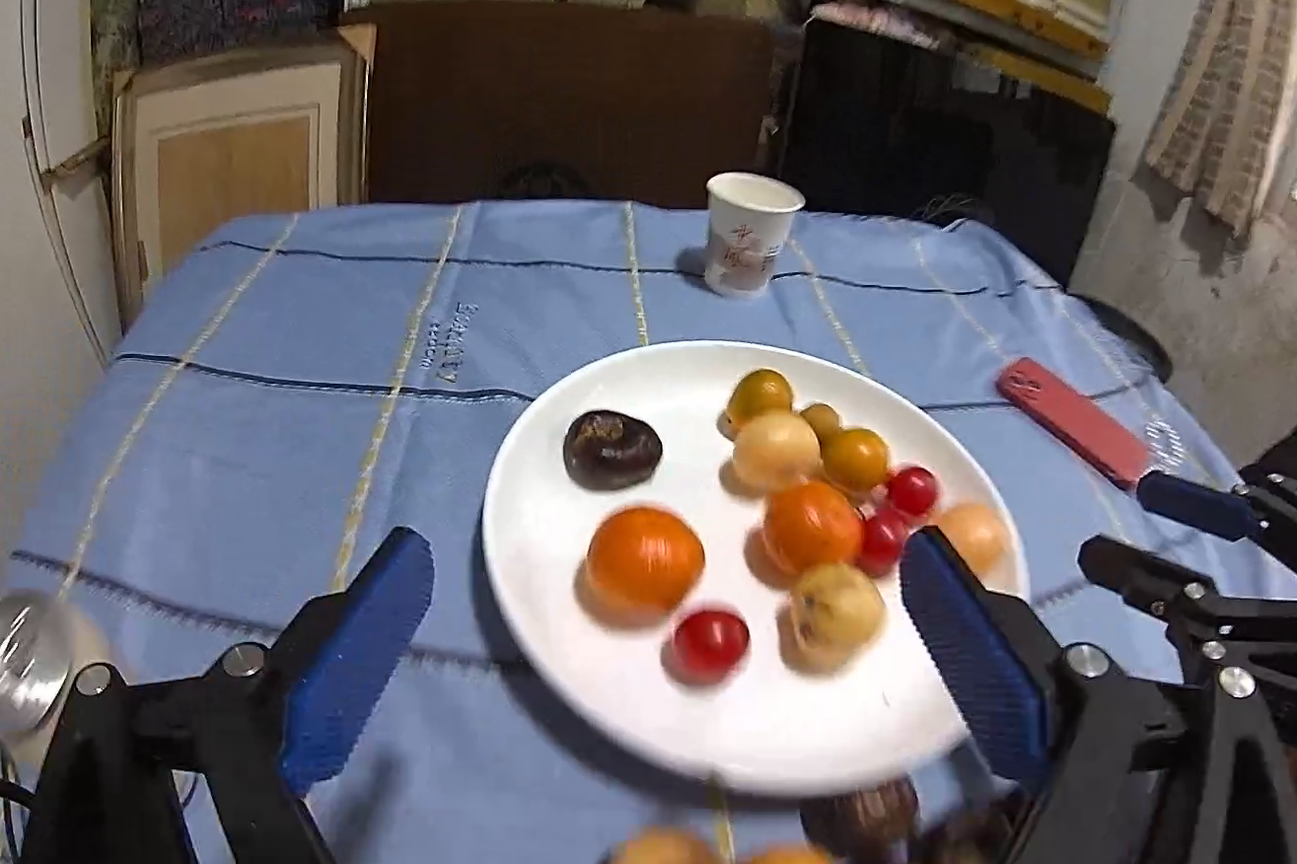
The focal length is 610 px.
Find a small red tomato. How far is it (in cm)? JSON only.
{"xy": [711, 640], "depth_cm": 21.0}
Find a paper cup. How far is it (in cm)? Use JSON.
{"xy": [751, 234], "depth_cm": 43.9}
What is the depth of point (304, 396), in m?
0.319
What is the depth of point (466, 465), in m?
0.303
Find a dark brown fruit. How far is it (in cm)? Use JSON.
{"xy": [612, 448], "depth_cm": 28.9}
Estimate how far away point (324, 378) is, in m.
0.335
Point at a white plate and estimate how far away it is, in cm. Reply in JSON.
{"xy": [576, 668], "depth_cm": 20.4}
